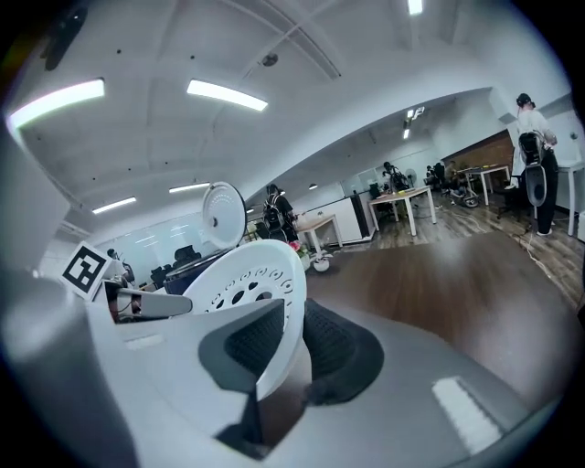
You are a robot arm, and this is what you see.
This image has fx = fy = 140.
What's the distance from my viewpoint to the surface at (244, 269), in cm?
It's about 18.5 cm away.
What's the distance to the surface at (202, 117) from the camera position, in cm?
That's 214.2 cm.
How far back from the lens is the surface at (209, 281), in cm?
Looks like 18.3 cm.
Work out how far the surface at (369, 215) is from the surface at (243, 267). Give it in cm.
The distance is about 320.0 cm.
